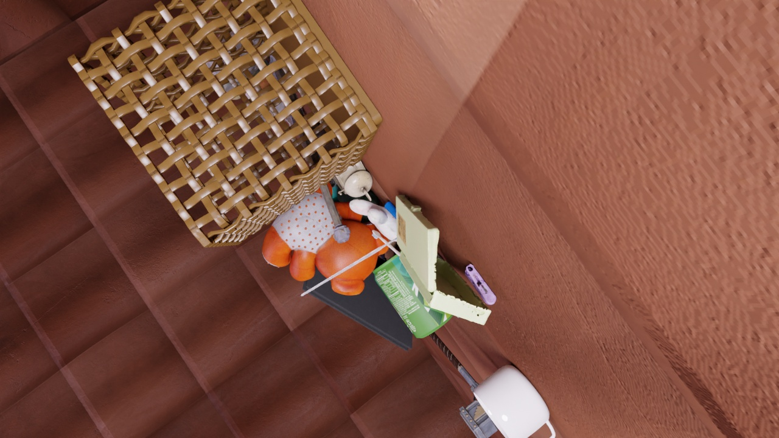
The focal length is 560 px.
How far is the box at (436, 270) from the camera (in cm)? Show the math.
Edges: (398, 195), (482, 325)
Physical size across the line of sight ~ 17.8 cm
Size in the image = sqrt((482 - 398)**2 + (325 - 195)**2) = 155 px
Distance from the camera = focal length * physical size / size in the image = 560 * 17.8 / 155 = 64.3 cm
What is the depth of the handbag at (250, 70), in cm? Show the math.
Edges: (222, 86), (274, 57)
Physical size across the line of sight ~ 10.8 cm
Size in the image = sqrt((274 - 222)**2 + (86 - 57)**2) = 60 px
Distance from the camera = focal length * physical size / size in the image = 560 * 10.8 / 60 = 100.8 cm
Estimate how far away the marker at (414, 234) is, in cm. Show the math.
Edges: (410, 202), (412, 265)
Physical size across the line of sight ~ 9.1 cm
Size in the image = sqrt((412 - 410)**2 + (265 - 202)**2) = 63 px
Distance from the camera = focal length * physical size / size in the image = 560 * 9.1 / 63 = 80.9 cm
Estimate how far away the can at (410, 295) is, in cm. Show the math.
Edges: (379, 266), (436, 330)
Physical size across the line of sight ~ 15.2 cm
Size in the image = sqrt((436 - 379)**2 + (330 - 266)**2) = 86 px
Distance from the camera = focal length * physical size / size in the image = 560 * 15.2 / 86 = 99.0 cm
